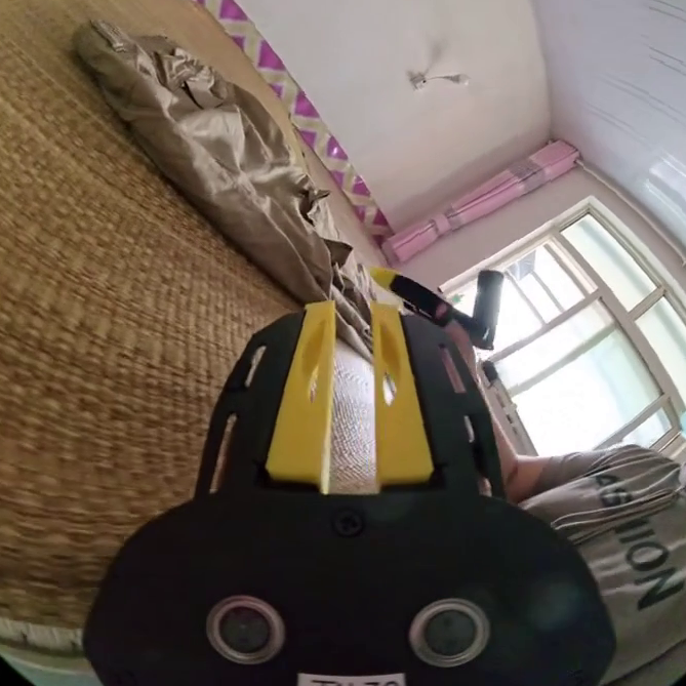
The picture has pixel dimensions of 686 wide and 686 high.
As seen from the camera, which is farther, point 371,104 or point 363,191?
point 363,191

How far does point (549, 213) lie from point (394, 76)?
2021 millimetres

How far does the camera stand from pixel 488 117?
2.02m

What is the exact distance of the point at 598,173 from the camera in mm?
1934

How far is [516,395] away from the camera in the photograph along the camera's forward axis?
7.455ft

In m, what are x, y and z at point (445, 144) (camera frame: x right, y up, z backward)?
(0.985, 1.882, -2.241)

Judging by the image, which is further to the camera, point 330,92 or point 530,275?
point 530,275

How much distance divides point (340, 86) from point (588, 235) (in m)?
2.78

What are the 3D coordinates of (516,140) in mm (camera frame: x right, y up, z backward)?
(1886, 2126, -2277)

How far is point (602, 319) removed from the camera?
199.5cm

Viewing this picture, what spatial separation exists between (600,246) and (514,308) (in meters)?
1.19

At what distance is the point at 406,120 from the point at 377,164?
0.49 metres

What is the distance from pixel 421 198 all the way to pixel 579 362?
227.5cm

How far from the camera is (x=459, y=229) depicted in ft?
9.10

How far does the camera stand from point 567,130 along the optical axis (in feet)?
6.39

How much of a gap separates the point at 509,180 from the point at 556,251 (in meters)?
0.89

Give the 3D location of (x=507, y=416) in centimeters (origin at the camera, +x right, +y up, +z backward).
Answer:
(136.2, -65.7, -218.6)

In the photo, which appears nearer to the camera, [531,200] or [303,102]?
[303,102]

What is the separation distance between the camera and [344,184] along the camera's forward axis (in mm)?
2405

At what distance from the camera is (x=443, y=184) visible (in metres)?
2.65

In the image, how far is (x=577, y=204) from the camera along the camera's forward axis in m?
2.13
